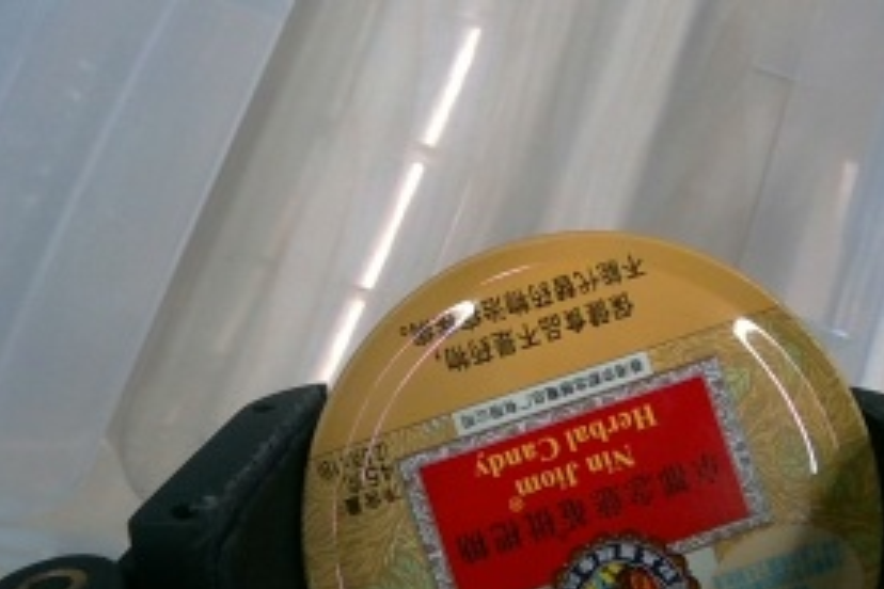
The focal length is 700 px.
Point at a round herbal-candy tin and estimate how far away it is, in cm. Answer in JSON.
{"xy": [590, 529], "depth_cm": 7.9}
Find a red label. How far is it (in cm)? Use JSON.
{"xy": [626, 468], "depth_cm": 8.0}
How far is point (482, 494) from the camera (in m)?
0.079
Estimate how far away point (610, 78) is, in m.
0.249
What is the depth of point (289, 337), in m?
0.233
